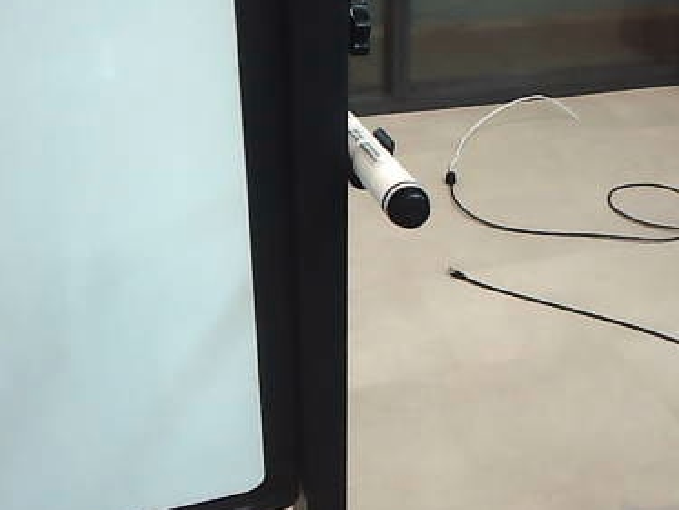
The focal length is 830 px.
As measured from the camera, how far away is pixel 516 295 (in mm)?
1701

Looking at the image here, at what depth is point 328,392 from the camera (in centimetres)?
36.2

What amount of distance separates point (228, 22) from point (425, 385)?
48.42 inches

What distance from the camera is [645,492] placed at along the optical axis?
123.4 centimetres

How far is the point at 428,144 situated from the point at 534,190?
0.37 m

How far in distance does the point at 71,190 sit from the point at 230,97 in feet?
0.21

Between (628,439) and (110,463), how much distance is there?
1145 mm

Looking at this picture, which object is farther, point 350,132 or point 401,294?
point 401,294

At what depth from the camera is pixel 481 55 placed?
2497mm

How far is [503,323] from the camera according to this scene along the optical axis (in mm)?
1619

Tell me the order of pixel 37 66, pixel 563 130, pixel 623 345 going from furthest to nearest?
pixel 563 130 → pixel 623 345 → pixel 37 66

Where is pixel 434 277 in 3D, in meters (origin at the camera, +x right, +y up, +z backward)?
(0.202, -0.049, -1.758)

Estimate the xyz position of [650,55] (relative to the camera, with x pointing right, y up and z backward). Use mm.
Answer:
(1031, 661, -2672)

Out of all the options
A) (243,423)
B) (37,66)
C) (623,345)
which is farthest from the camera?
(623,345)

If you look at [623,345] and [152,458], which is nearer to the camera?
[152,458]

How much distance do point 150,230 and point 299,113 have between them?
0.07 metres

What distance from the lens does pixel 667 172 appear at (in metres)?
2.21

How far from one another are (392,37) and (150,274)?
2.15 meters

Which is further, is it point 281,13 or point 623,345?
point 623,345

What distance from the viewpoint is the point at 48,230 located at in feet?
1.00

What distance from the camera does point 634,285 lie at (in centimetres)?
173.3

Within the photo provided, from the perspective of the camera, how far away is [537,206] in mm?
2039

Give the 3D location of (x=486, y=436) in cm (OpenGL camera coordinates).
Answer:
(24.1, -29.6, -134.5)
